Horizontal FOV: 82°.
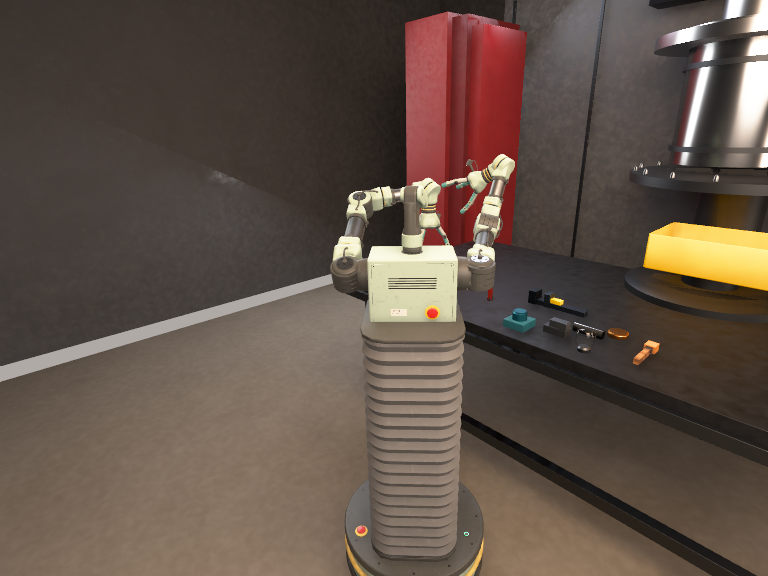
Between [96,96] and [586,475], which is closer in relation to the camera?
[586,475]

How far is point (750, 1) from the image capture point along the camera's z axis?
2147 millimetres

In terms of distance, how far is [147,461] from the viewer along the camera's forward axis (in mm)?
2424

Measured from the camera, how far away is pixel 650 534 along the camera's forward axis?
1.68 m

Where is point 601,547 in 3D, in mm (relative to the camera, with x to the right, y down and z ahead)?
(921, 1099, 1859)

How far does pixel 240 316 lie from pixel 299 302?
613 millimetres

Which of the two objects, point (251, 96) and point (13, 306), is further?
point (251, 96)

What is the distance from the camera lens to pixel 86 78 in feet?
11.19

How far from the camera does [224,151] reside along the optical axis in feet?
13.91

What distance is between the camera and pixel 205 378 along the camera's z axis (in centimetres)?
322.5

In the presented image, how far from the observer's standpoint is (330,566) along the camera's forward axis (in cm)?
181.3

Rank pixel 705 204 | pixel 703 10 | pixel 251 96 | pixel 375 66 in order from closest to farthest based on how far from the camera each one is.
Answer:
pixel 705 204
pixel 703 10
pixel 251 96
pixel 375 66

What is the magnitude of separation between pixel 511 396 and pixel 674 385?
1481 mm

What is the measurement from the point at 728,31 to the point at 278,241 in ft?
13.17

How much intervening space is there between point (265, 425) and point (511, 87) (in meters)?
3.03

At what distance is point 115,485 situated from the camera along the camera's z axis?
2265mm

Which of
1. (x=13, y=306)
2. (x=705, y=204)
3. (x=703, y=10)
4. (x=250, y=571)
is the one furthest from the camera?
(x=13, y=306)

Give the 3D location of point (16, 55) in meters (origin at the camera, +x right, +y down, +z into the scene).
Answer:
(-2.610, -1.652, 3.119)

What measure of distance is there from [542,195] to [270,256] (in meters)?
2.86

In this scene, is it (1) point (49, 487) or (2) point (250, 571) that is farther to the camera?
(1) point (49, 487)

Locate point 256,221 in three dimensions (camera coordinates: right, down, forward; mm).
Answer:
(-1345, -702, 4633)

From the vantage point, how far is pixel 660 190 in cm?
303.5

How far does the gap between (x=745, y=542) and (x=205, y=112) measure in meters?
4.70
